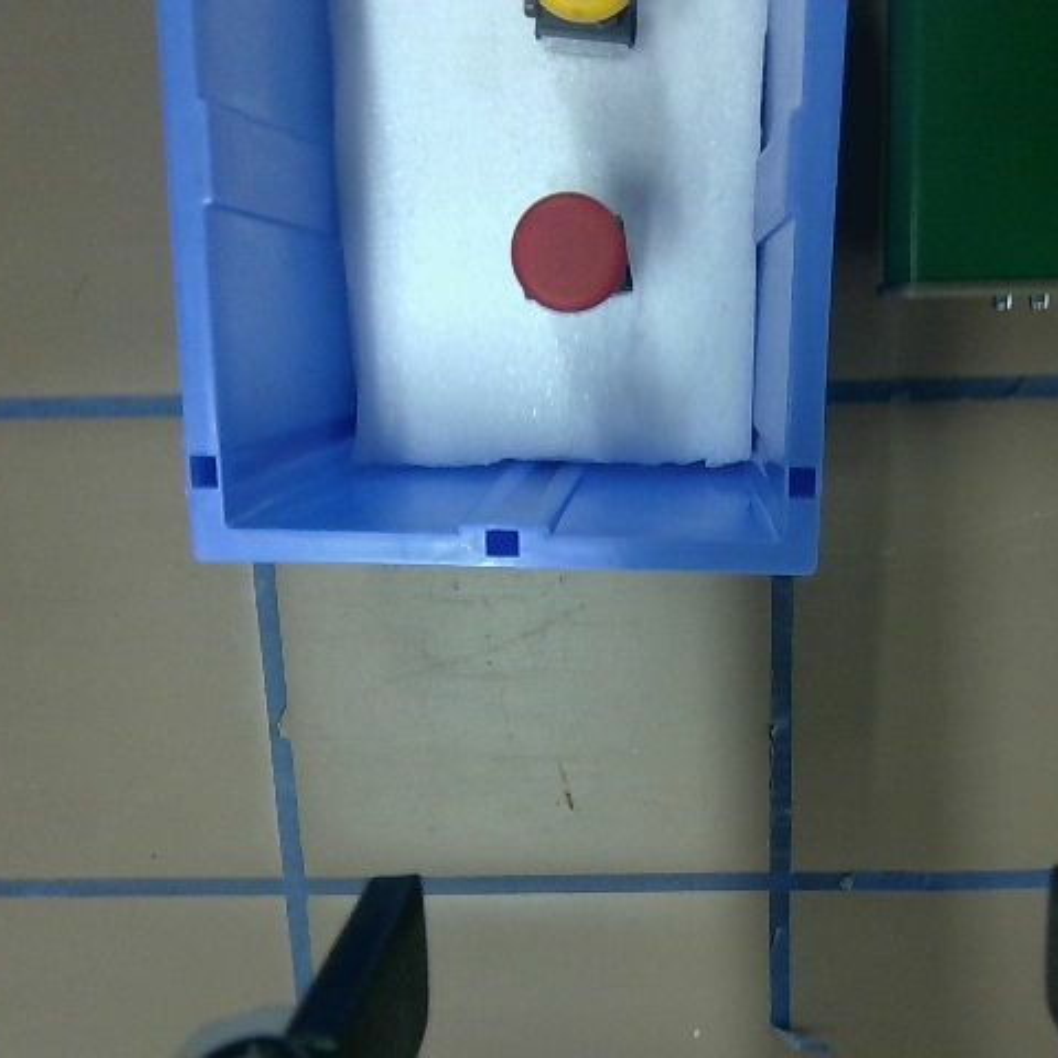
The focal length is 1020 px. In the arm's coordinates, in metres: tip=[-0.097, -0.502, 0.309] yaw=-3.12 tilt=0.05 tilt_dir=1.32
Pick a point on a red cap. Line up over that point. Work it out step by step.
Red cap: pixel (567, 243)
Where the gripper would land: (691, 547)
Gap right in the picture ~ -0.039 m
Gap up in the picture ~ 0.123 m
Picture right, in the arm's axes = (cos(yaw), sin(yaw)) = (cos(-3.12), sin(-3.12)) = (-1.000, -0.022)
Picture up, in the arm's axes = (-sin(yaw), cos(yaw)) = (0.022, -1.000)
Move = gap right * picture right + gap up * picture up = -0.039 * (-1.000, -0.022) + 0.123 * (0.022, -1.000) = (0.042, -0.122) m
Target = tip + move = (-0.097, -0.502) + (0.042, -0.122) = (-0.055, -0.624) m
Length of the move = sqrt(0.042**2 + (-0.122)**2) = 0.129 m
Lined up to begin with (within 0.02 m)? 0.129 >= 0.02, so no
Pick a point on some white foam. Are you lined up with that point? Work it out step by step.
White foam: pixel (463, 120)
Where the gripper would land: (691, 547)
Gap right in the picture ~ -0.085 m
Gap up in the picture ~ 0.179 m
Picture right, in the arm's axes = (cos(yaw), sin(yaw)) = (cos(-3.12), sin(-3.12)) = (-1.000, -0.022)
Picture up, in the arm's axes = (-sin(yaw), cos(yaw)) = (0.022, -1.000)
Move = gap right * picture right + gap up * picture up = -0.085 * (-1.000, -0.022) + 0.179 * (0.022, -1.000) = (0.089, -0.177) m
Target = tip + move = (-0.097, -0.502) + (0.089, -0.177) = (-0.008, -0.679) m
Length of the move = sqrt(0.089**2 + (-0.177)**2) = 0.198 m
Lined up (within 0.02 m)? 0.198 >= 0.02, so no
